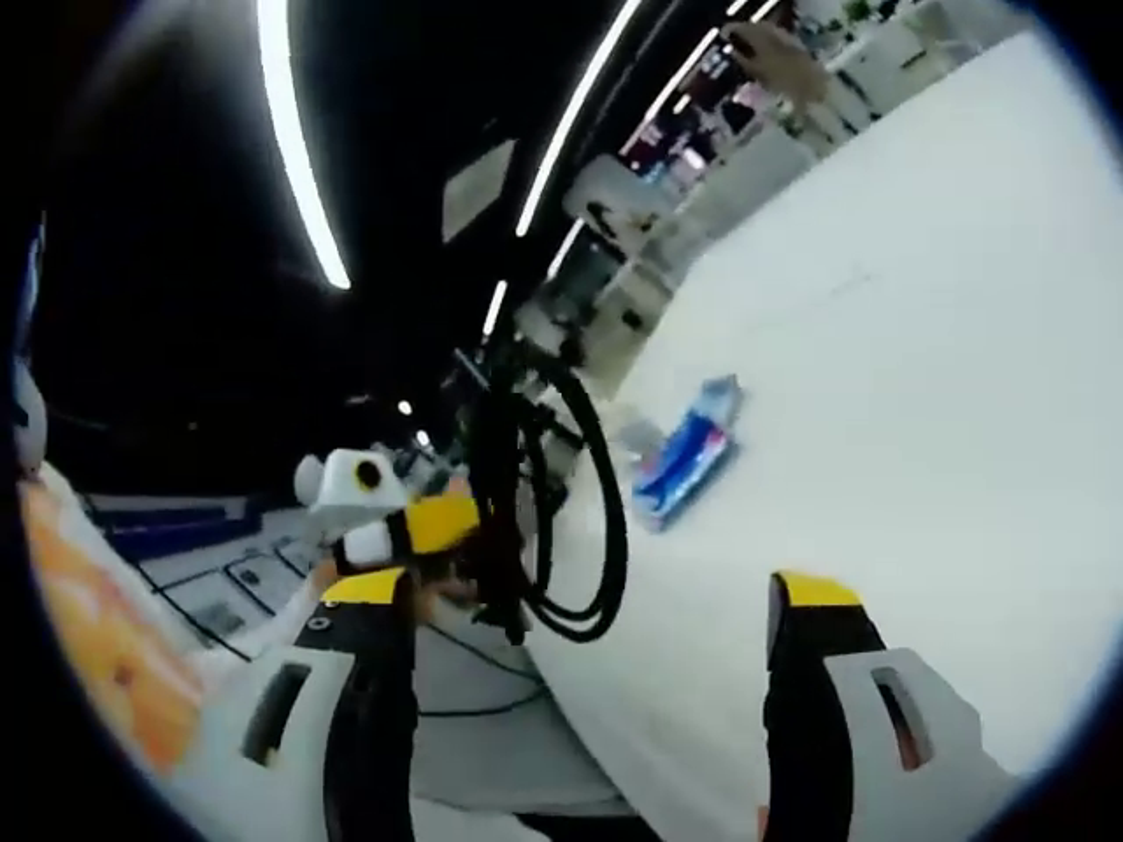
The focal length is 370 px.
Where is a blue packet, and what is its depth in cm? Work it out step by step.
Pixel: (690, 453)
Edge pixels: (642, 519), (739, 387)
Apparent size = √((739 - 642)² + (519 - 387)²) = 164 px
True size ≈ 20.1 cm
Depth = focal length × true size / apparent size = 370 × 20.1 / 164 = 45.3 cm
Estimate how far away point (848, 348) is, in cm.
30.2
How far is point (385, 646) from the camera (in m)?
0.063
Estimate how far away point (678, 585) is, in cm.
32.4
